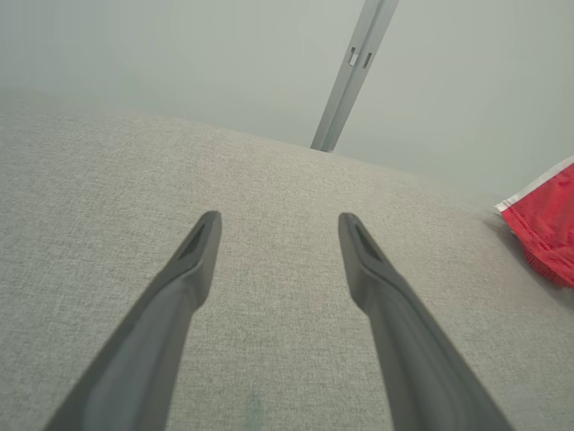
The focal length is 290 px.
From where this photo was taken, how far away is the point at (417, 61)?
Roughly 0.699 meters.
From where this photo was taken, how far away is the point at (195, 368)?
Roughly 0.160 meters.
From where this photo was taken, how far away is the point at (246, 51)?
Roughly 0.624 meters.
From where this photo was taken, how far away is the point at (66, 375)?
Roughly 0.138 meters.
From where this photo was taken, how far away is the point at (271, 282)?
Roughly 0.216 meters.
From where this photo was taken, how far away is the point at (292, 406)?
Roughly 0.163 meters.
